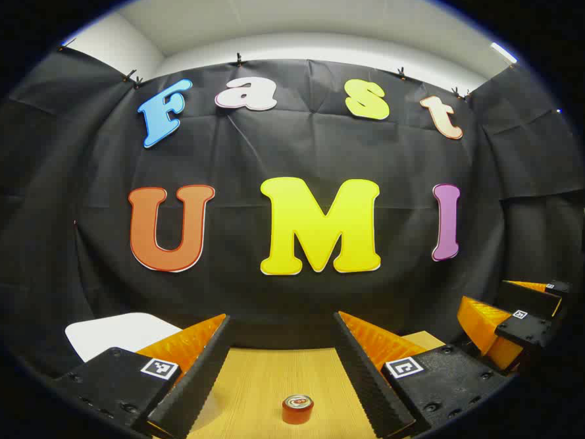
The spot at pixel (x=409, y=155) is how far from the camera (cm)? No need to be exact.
60 centimeters
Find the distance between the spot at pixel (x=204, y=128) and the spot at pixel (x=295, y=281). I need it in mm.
605 millimeters
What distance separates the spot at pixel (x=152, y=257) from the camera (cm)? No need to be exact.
50 centimeters
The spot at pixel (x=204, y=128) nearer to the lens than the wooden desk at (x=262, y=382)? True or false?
false
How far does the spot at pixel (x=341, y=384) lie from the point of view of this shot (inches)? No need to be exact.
15 inches
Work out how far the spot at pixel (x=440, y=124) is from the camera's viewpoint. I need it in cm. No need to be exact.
57 centimeters
